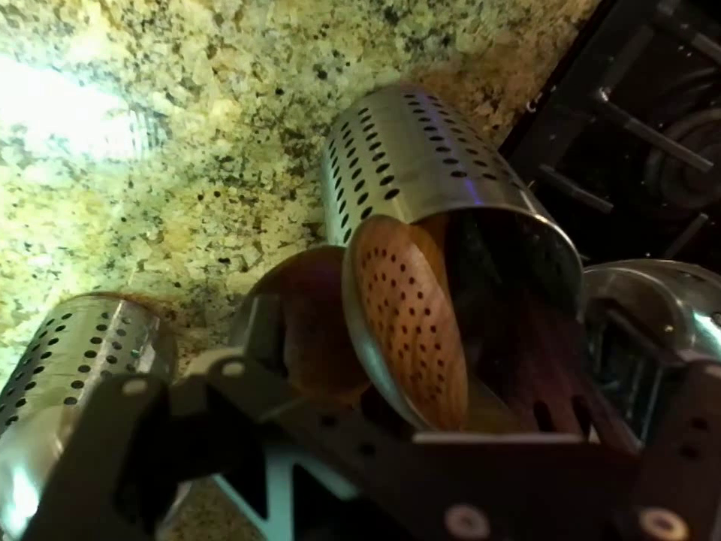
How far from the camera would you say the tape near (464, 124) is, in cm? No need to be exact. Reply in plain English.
I don't see the tape anywhere in the frame.
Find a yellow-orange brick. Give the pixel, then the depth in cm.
I can't tell, because I don't see any yellow-orange brick.
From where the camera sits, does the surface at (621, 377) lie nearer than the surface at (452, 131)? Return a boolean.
true
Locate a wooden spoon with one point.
(407, 328)
